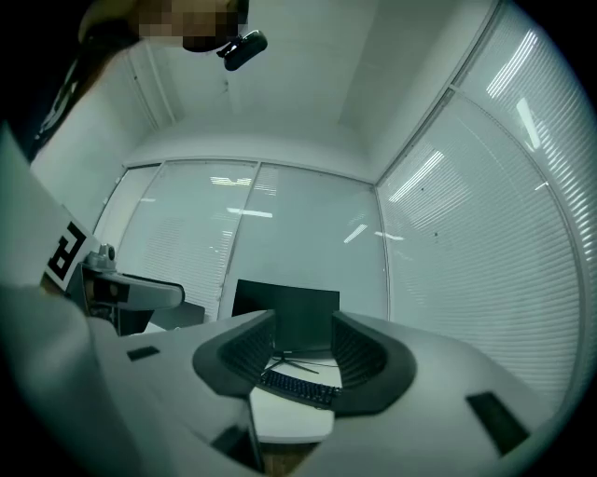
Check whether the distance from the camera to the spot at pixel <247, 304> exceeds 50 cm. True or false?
True.
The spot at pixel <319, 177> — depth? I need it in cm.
The camera is 136.4 cm from the spot at pixel <319, 177>.
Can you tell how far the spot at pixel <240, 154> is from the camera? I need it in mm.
1319 mm.
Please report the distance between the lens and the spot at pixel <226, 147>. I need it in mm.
Maybe 1340 mm.
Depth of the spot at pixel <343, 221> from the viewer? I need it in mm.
The camera is 1204 mm from the spot at pixel <343, 221>.
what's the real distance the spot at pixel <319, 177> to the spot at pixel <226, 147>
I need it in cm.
About 112.4 cm apart.
